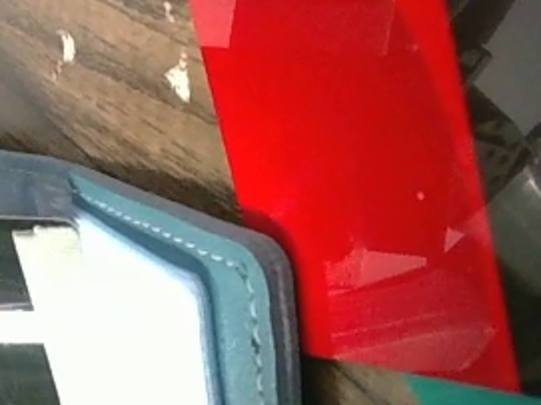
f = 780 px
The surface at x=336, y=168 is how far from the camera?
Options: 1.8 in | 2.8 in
2.8 in
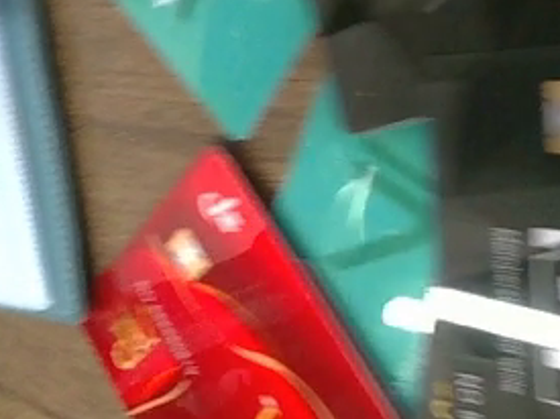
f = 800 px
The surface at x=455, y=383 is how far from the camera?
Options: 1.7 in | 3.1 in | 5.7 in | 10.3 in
5.7 in
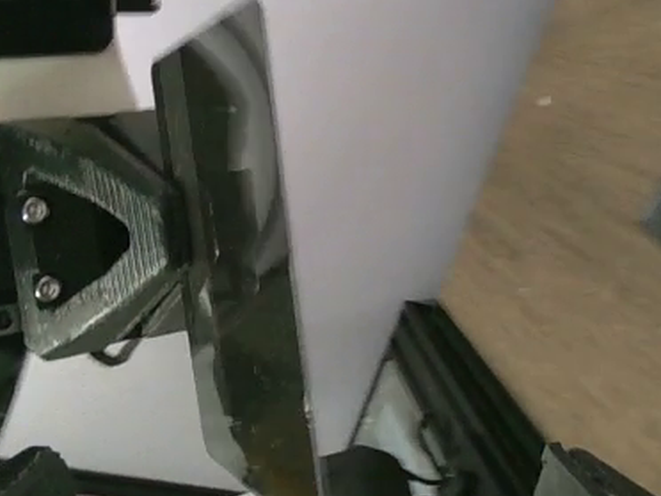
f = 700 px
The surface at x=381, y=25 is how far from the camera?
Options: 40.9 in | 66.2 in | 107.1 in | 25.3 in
25.3 in
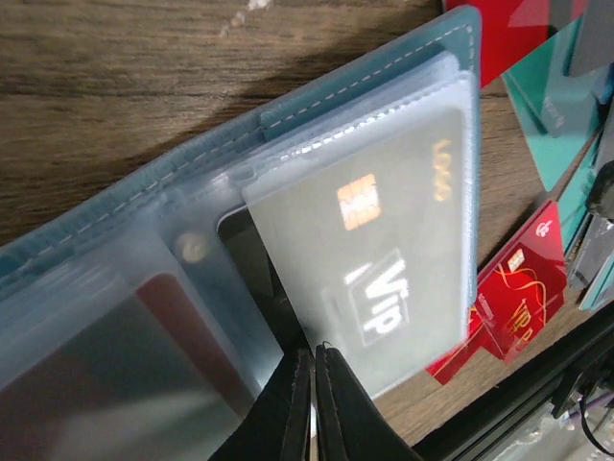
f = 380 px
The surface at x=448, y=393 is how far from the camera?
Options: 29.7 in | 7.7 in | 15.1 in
7.7 in
